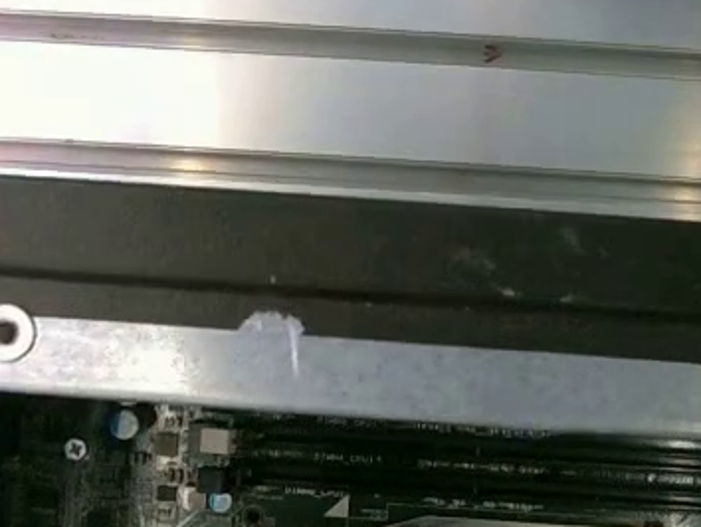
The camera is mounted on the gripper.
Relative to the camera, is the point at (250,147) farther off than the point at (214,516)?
Yep.
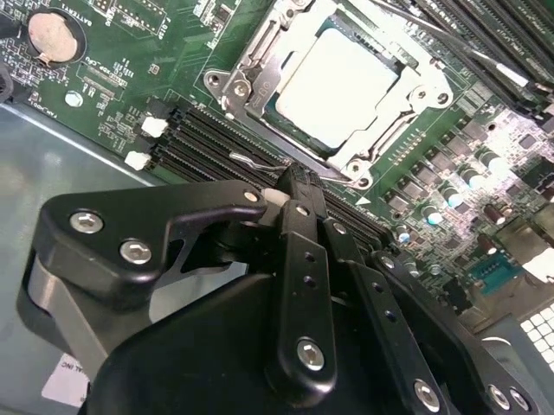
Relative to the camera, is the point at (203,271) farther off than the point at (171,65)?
Nope.
